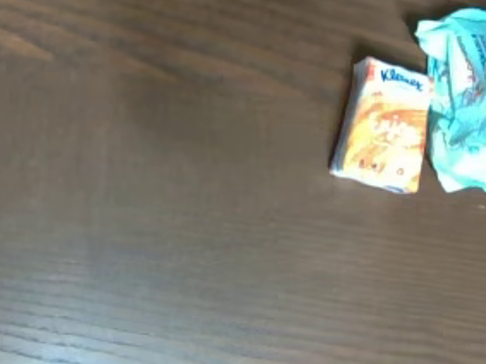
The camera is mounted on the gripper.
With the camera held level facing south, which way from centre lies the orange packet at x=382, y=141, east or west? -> west
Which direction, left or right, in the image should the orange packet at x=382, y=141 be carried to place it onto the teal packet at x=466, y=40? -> right
